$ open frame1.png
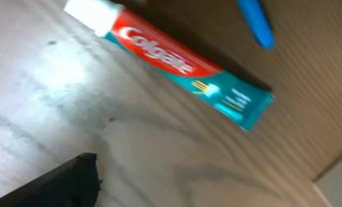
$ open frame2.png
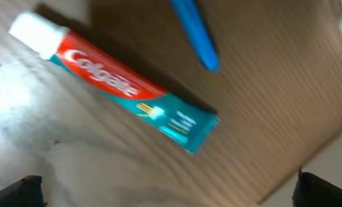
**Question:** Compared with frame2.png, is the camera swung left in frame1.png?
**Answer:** yes

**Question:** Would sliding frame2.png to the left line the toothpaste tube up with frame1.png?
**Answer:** no

